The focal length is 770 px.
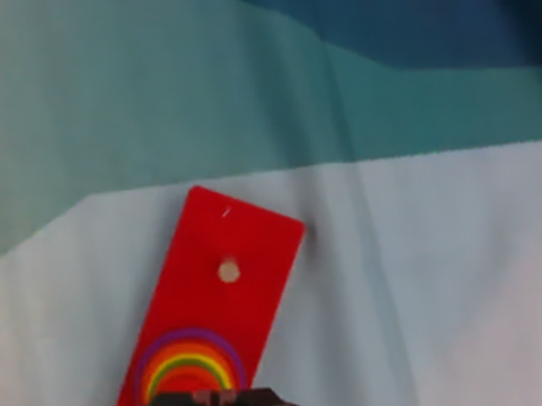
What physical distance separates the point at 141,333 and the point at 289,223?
8.7 cm

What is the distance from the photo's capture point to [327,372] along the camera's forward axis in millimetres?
374

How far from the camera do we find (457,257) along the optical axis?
38.0 cm

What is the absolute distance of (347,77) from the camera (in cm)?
37.7

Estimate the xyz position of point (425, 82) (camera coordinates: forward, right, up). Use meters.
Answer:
(0.380, 0.075, 0.059)

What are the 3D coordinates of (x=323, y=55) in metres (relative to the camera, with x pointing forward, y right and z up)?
(0.376, 0.025, 0.072)

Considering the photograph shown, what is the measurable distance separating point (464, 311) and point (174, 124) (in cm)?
16.8

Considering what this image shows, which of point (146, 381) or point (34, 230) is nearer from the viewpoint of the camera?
point (146, 381)

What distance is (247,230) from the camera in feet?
1.185

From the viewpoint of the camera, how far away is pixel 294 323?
0.372 meters

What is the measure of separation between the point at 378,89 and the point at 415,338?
0.403 feet

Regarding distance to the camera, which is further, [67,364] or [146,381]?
[67,364]

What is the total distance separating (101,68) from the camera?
36.7cm

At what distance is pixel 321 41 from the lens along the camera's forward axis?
0.376 meters

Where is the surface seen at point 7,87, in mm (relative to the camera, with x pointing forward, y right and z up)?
(362, -126, 56)

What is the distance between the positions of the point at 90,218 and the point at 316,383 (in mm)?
135

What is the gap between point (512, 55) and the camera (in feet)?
1.259

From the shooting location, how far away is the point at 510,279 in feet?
1.255

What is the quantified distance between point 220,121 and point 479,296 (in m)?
0.152

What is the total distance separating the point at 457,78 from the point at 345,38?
58 millimetres

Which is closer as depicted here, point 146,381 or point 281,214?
point 146,381
